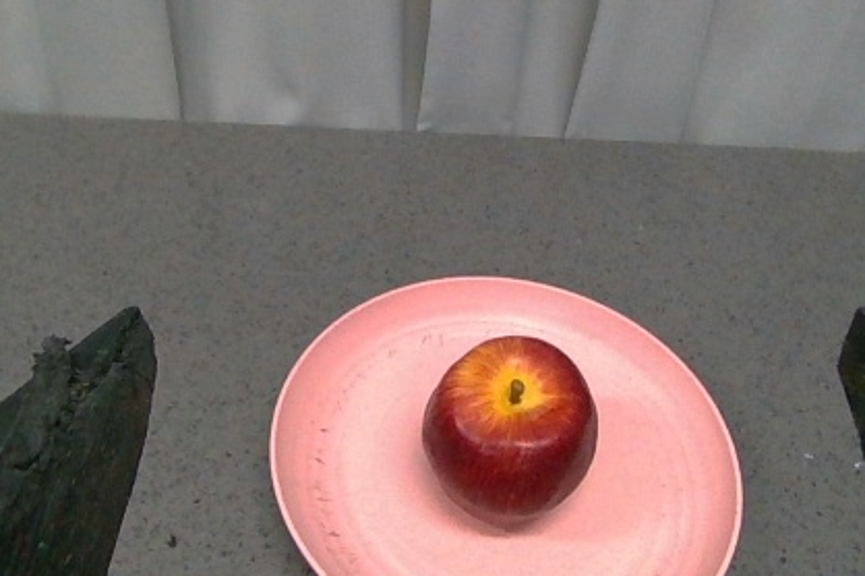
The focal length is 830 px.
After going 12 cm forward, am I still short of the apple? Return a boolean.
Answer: true
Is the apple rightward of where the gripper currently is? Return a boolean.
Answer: true
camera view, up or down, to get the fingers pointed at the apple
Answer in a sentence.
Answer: The gripper should go down.
